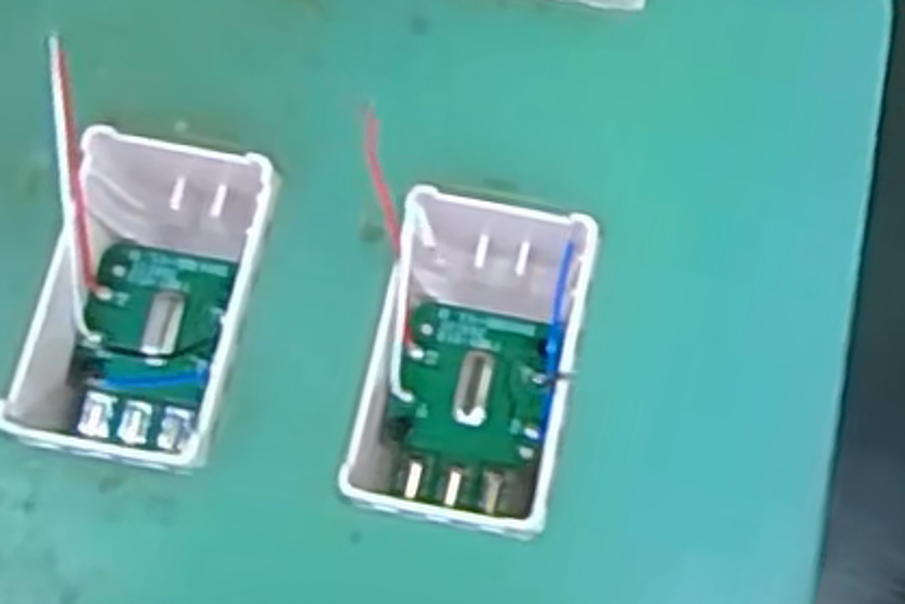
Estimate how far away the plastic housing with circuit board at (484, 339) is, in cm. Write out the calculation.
Edge pixels: (502, 201), (437, 520)
True size ≈ 3.2 cm
Apparent size = √((502 − 437)² + (520 − 201)²) = 326 px
Focal length ≈ 1280 px
Depth = focal length × true size / apparent size = 1280 × 3.2 / 326 = 12.6 cm
